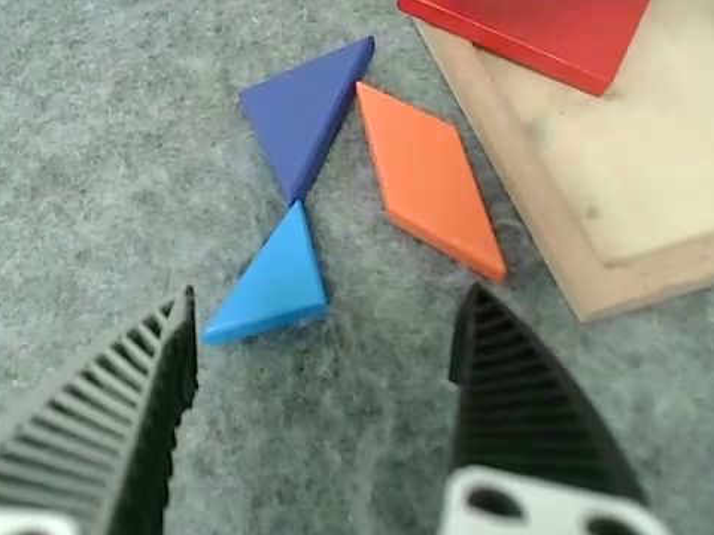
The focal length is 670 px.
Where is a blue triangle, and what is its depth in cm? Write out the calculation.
Pixel: (273, 286)
Edge pixels: (247, 268), (315, 317)
Apparent span = √((315 - 247)² + (317 - 268)²) = 84 px
Physical span ≈ 2.3 cm
Distance from the camera = focal length × physical span / apparent span = 670 × 2.3 / 84 = 18.3 cm
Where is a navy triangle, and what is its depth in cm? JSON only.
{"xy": [307, 108], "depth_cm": 21.1}
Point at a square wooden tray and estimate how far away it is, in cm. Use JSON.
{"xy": [538, 234], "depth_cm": 18.4}
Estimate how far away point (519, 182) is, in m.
0.19
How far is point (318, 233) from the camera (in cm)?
19.5
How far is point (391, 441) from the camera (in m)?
0.17
